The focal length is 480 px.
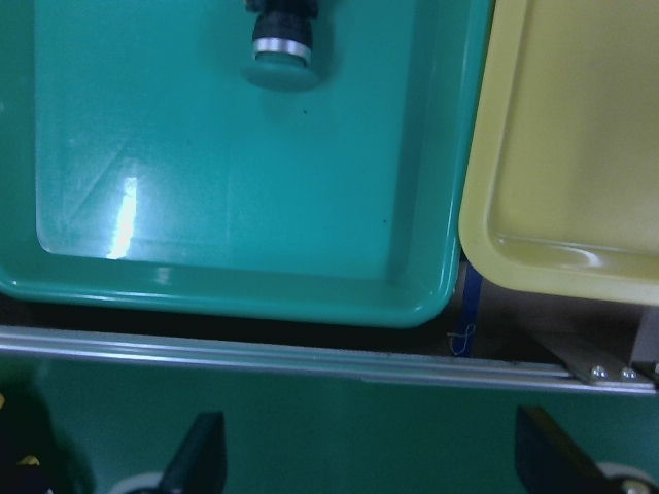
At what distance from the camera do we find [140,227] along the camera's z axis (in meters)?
0.267

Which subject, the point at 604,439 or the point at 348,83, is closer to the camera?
the point at 604,439

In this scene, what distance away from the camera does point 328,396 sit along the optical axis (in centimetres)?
21.4

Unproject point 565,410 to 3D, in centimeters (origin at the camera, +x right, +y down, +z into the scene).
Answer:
(10.7, 7.4, 21.7)

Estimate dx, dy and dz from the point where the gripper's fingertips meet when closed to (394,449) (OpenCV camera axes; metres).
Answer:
(0.017, 0.035, 0.059)

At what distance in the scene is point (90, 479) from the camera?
219 millimetres

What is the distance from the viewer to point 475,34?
0.230 m

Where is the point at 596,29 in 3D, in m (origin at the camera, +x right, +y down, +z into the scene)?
(0.141, -0.116, 0.253)

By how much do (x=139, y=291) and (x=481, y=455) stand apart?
18.6 cm

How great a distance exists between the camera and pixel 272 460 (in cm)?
21.9

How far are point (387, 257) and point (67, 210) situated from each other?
18.0 cm

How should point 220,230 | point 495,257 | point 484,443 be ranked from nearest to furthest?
point 484,443
point 495,257
point 220,230

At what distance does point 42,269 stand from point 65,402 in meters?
0.082

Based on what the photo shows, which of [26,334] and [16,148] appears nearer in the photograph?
[26,334]

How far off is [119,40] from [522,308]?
267mm

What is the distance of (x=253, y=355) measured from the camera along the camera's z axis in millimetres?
221

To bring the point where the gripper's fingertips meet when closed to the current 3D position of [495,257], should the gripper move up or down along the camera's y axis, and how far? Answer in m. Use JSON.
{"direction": "up", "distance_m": 0.052}

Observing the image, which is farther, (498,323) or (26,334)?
(498,323)

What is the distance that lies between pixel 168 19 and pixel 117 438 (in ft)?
0.682

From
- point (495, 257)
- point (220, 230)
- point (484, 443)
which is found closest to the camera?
point (484, 443)

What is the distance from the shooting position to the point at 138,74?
0.252 m

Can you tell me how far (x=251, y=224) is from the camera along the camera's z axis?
0.268 meters

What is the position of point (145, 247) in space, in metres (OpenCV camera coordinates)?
(-0.104, 0.000, 0.269)

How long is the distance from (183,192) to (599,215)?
0.234 m

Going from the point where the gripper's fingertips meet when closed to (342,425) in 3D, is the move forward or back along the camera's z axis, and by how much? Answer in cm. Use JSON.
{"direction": "forward", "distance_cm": 5.6}

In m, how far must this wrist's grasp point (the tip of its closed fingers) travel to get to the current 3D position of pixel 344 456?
0.071

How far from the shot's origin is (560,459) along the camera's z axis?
0.116 metres
